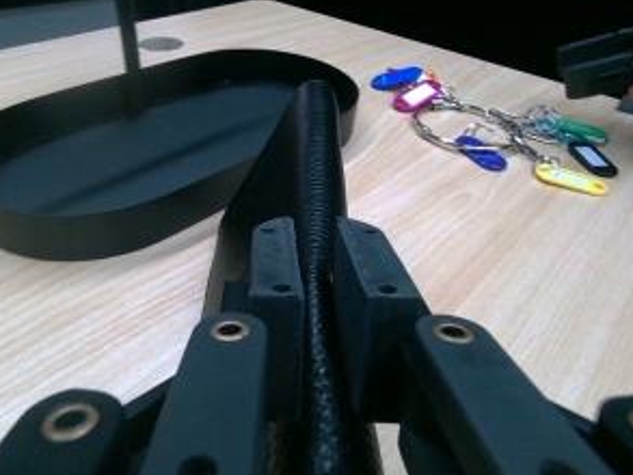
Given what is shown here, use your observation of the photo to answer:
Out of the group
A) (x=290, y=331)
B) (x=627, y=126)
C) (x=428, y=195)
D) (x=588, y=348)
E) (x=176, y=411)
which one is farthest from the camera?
(x=627, y=126)

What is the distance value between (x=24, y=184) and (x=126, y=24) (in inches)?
5.30

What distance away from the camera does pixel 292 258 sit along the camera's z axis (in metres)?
0.091

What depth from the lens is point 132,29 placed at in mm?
324

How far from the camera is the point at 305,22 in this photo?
61.6 cm

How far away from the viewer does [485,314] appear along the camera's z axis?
24.1 centimetres

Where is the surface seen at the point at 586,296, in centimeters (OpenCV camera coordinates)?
(14.0, 3.1, 26.0)

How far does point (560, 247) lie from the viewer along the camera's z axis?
29.1 centimetres

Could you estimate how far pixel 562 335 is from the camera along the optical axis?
0.777 feet

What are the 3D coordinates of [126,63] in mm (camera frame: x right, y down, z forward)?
(-142, -130, 336)

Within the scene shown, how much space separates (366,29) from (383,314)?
23.98 inches

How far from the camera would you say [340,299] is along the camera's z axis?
3.79 inches

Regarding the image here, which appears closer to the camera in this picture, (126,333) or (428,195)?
(126,333)

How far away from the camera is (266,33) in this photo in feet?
1.849

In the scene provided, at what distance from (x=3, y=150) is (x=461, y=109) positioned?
0.372 meters

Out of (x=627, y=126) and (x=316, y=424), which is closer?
(x=316, y=424)

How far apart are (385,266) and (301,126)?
0.350ft

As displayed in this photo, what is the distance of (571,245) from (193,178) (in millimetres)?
236

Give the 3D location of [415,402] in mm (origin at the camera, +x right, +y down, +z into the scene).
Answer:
(15, 26, 75)

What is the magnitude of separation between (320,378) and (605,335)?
206 mm

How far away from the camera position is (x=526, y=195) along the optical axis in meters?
0.333

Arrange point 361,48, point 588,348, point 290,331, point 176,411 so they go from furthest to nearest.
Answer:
point 361,48 → point 588,348 → point 290,331 → point 176,411

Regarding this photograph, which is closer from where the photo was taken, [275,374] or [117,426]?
[117,426]
